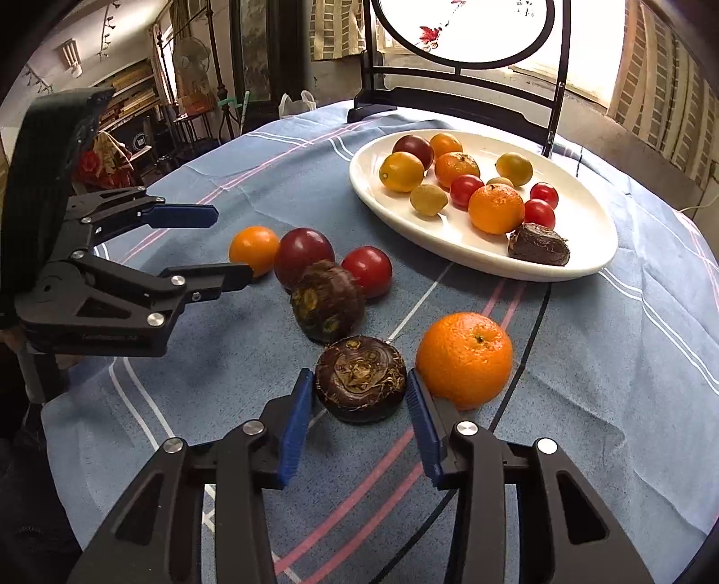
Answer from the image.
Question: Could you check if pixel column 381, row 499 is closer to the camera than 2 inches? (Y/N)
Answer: N

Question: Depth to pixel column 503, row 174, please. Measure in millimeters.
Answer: Maybe 238 millimeters.

